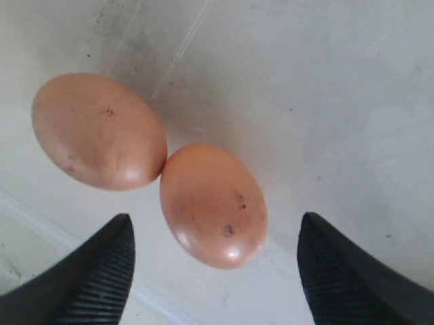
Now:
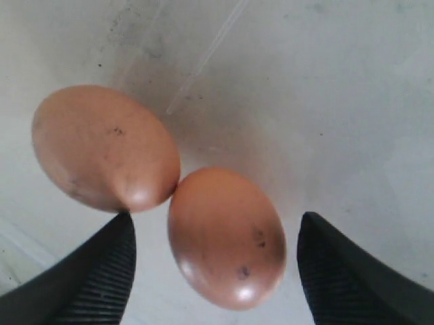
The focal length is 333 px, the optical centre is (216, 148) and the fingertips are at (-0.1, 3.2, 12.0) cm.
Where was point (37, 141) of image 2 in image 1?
[37, 121]
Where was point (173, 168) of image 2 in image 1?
[161, 148]
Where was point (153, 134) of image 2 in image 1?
[141, 115]
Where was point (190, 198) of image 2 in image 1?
[178, 172]
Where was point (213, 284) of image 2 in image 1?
[202, 242]
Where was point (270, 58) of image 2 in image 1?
[241, 45]
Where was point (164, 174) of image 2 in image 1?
[153, 153]
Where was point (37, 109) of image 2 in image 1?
[36, 95]
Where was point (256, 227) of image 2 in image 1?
[237, 192]
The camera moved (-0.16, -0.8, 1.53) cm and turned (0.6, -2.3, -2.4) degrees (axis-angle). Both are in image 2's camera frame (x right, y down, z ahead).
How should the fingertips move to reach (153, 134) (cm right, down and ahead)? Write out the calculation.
In image 1: (141, 115)
Lens distortion: small
With the camera's turn undone = (141, 115) rotated by (-0.6, 2.3, 2.4) degrees = (156, 116)
Shift in y = 116 − 134 = -18 px
Pixels from centre = 116 − 148 = -32 px
Depth = (focal length × move down − pixels from centre × move ahead) ÷ shift = (333 × (-0.8) − (-32) × 1.53) ÷ (-18) = (-266.4 − (-48.96)) ÷ (-18) = -217.44 ÷ (-18) = 12.1 cm
Right of the camera = (x − centre x) × depth ÷ focal length = (153 − 216) × 12.1 ÷ 333 = -2.3 cm
Down from the camera = (y − centre y) × depth ÷ focal length = (134 − 148) × 12.1 ÷ 333 = -0.5 cm
Offset = (right, down, depth) − fingertips = (-2.3, -0.5, 12.1) − (-0.1, 3.2, 12.0) = (-2.2, -3.7, 0.1) cm
Would the fingertips close on that exact spot? no
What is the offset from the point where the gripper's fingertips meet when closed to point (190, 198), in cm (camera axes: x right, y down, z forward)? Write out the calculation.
In image 1: (178, 172)
Lens distortion: small
With the camera's turn undone = (178, 172) rotated by (-0.6, 2.3, 2.4) degrees = (190, 174)
Shift in y = 174 − 198 = -24 px
Pixels from centre = 174 − 148 = 26 px
Depth = (focal length × move down − pixels from centre × move ahead) ÷ shift = (333 × (-0.8) − 26 × 1.53) ÷ (-24) = (-266.4 − 39.78) ÷ (-24) = -306.18 ÷ (-24) = 12.8 cm
Right of the camera = (x − centre x) × depth ÷ focal length = (190 − 216) × 12.8 ÷ 333 = -1.0 cm
Down from the camera = (y − centre y) × depth ÷ focal length = (198 − 148) × 12.8 ÷ 333 = 1.9 cm
Offset = (right, down, depth) − fingertips = (-1.0, 1.9, 12.8) − (-0.1, 3.2, 12.0) = (-0.9, -1.3, 0.8) cm
Would the fingertips close on that exact spot? maybe
